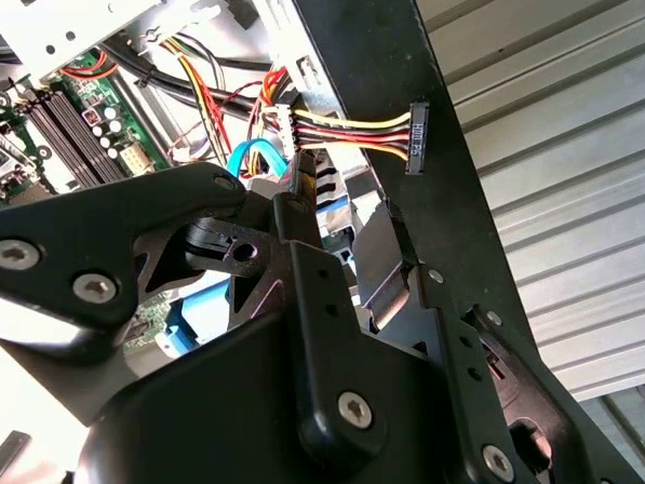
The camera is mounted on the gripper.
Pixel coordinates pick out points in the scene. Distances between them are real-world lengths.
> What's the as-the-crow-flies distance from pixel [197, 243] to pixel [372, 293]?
57 millimeters or so.
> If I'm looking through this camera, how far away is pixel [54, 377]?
Approximately 62 millimeters.
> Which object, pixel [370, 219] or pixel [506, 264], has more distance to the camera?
Pixel [506, 264] is farther.
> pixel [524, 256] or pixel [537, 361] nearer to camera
Closer: pixel [537, 361]
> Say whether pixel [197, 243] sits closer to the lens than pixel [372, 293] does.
Yes
